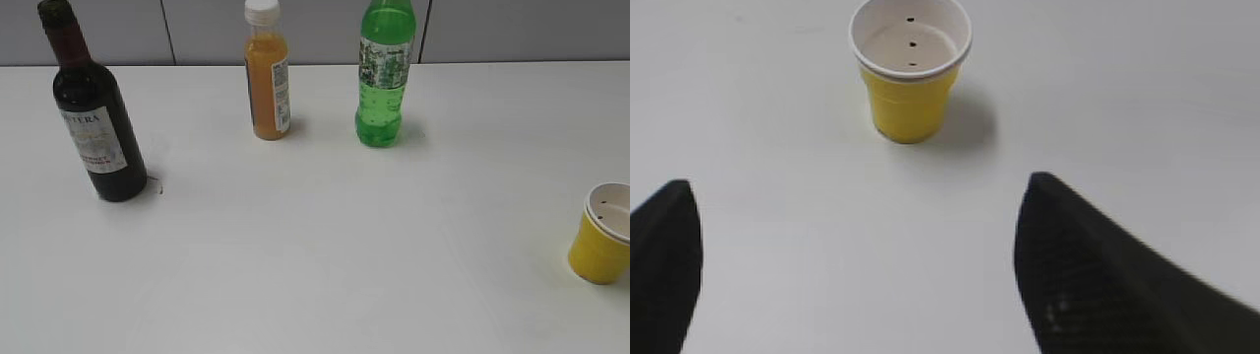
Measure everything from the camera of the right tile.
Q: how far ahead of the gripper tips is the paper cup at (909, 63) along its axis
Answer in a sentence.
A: To be level with the paper cup at (909, 63), the gripper must still advance 25.8cm.
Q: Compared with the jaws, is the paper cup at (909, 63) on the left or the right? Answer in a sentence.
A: In the photo, the paper cup at (909, 63) is found to the right of the gripper.
